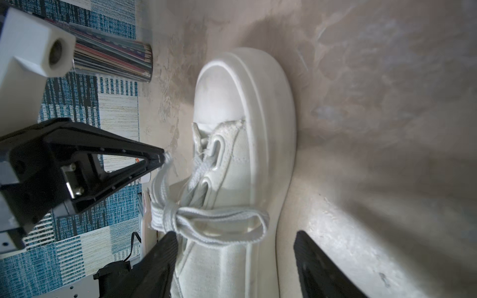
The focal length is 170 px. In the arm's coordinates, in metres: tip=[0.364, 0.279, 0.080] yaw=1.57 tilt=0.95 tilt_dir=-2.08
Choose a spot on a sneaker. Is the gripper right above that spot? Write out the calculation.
Sneaker: at (222, 213)
Going straight down, the gripper lands at: (250, 234)
Offset right in the image ≈ -0.013 m
Offset up in the image ≈ 0.010 m
Image right, in the arm's axes = (cos(yaw), sin(yaw)) = (cos(1.57), sin(1.57)) = (0.001, 1.000)
Image up, in the arm's axes = (-sin(yaw), cos(yaw)) = (-1.000, 0.001)
Move = offset right · image right + offset up · image up = -0.013 · (0.001, 1.000) + 0.010 · (-1.000, 0.001) = (-0.010, -0.013) m
Target = tip + move = (0.364, 0.279) + (-0.010, -0.013) = (0.354, 0.266) m
Length of the move = √((-0.010)² + (-0.013)²) = 0.016 m
Lined up (within 0.02 m)? 0.016 < 0.02, so yes
